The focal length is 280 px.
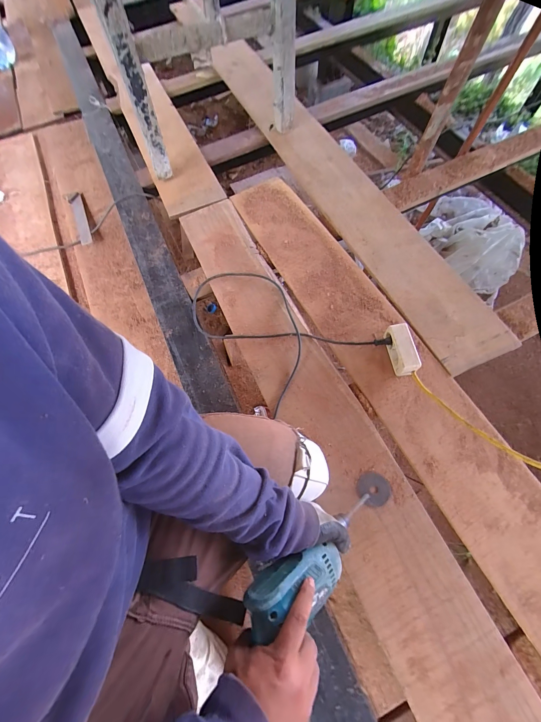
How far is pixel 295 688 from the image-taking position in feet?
0.919

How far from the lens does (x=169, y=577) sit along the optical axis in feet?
1.053

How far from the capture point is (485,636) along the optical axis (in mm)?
471

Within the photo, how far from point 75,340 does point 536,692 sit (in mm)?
803

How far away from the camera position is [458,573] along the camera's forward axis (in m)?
0.502

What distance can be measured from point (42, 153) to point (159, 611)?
1.857m

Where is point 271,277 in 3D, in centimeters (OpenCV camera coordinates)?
(0.2, -22.5, 76.8)

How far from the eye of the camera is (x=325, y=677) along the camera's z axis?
1.539 feet

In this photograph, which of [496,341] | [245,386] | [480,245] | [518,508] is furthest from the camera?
[480,245]

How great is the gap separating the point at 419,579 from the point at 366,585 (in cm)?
9.4

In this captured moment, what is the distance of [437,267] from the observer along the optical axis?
808 millimetres

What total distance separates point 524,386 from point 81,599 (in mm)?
2153

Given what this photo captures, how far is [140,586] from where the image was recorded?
314 millimetres

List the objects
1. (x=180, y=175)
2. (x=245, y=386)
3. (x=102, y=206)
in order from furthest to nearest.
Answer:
(x=245, y=386) → (x=102, y=206) → (x=180, y=175)

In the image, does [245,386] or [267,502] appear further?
[245,386]

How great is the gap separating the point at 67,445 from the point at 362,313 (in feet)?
2.228

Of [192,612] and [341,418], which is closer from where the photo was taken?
[192,612]

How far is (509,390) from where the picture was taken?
1615 mm

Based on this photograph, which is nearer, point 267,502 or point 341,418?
point 267,502

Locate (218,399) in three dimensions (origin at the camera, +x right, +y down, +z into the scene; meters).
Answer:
(-0.120, 0.090, 0.659)

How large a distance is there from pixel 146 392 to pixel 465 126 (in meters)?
1.963

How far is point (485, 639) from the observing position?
471 millimetres

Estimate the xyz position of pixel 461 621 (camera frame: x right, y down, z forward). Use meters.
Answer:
(0.322, 0.440, 0.480)
